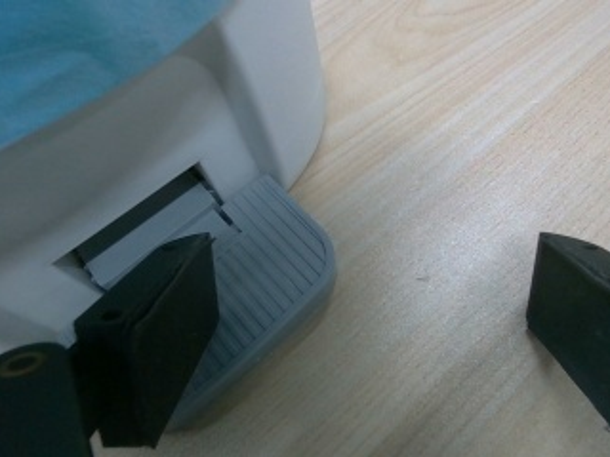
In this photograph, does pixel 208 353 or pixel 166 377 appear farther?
pixel 208 353

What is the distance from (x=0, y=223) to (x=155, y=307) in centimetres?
3.8

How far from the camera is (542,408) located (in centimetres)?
9.1

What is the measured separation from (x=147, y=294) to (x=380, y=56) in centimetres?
13.8

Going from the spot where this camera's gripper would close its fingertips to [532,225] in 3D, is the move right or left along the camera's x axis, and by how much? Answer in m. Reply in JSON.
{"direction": "right", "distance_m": 0.047}

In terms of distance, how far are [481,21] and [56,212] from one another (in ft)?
0.549

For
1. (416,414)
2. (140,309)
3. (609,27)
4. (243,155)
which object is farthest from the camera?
(609,27)

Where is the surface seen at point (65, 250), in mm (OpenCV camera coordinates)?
(-53, 5, 97)

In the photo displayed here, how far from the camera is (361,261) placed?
0.121 metres

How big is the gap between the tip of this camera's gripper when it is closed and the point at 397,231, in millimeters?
16

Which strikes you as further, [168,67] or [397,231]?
[397,231]

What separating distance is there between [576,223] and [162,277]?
110 mm

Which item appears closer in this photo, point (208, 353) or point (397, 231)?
point (208, 353)

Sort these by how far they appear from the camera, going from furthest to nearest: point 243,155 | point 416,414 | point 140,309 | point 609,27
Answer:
point 609,27 > point 243,155 > point 416,414 > point 140,309

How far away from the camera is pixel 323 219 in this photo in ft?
0.433

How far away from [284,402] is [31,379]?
0.062 m

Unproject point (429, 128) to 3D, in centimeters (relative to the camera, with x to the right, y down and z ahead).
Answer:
(4.4, -3.5, 14.2)

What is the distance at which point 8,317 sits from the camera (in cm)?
9.8

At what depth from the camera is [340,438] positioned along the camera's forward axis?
0.098 m

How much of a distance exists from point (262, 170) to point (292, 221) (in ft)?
0.061

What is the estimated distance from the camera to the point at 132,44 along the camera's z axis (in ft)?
0.225

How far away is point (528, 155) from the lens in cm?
12.8

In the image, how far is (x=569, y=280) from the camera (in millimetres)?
75

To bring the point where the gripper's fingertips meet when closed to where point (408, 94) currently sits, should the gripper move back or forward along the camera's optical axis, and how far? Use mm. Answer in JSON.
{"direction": "forward", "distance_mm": 40}

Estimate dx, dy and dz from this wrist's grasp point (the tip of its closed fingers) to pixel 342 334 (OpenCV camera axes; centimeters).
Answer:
(-1.0, 2.1, -0.1)

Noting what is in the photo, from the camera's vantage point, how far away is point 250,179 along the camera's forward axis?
126mm

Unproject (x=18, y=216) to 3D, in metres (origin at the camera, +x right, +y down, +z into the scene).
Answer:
(-0.055, -0.002, 0.084)
